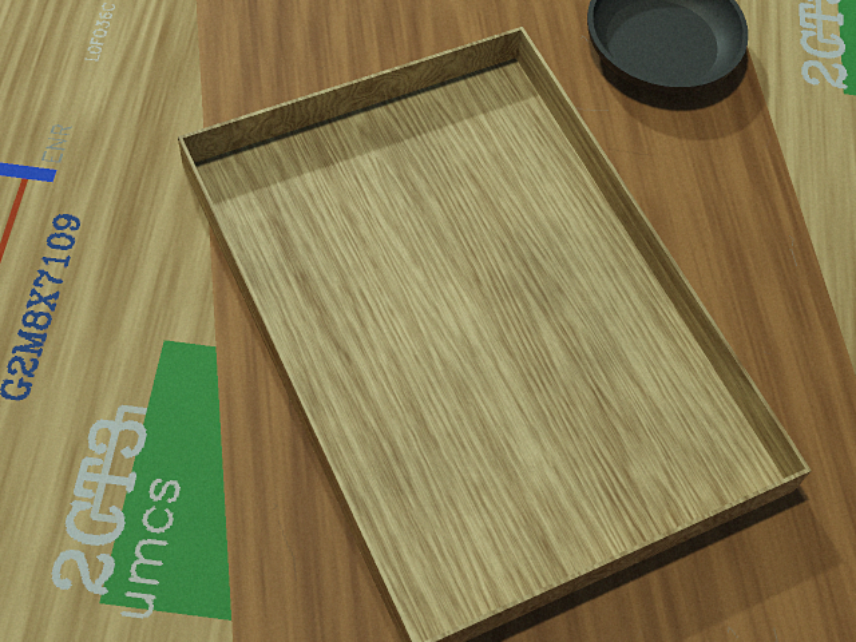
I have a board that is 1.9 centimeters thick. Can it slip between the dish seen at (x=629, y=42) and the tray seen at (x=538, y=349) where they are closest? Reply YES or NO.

YES

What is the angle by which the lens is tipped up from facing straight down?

30 deg

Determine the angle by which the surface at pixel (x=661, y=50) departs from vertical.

90 deg

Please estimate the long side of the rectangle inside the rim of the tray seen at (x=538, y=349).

22.6 centimeters

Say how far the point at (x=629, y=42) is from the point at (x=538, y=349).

16.7 centimeters

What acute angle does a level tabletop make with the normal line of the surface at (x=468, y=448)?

90 deg

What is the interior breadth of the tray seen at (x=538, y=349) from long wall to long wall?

15.6 centimeters

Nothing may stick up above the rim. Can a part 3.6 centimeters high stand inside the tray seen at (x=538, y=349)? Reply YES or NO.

NO

